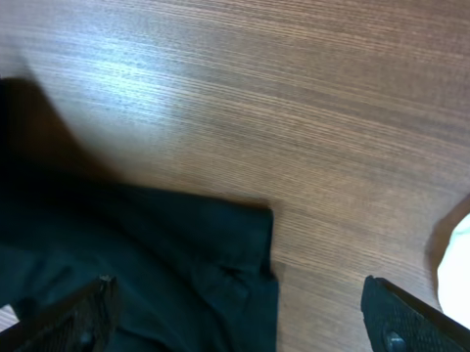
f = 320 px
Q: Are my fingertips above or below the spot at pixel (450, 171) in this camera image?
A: Below.
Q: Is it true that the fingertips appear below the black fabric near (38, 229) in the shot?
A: Yes.
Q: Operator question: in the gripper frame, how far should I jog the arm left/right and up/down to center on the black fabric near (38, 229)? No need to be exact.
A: 197 mm to the left, then 104 mm down.
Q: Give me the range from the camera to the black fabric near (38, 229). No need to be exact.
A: 306 mm.
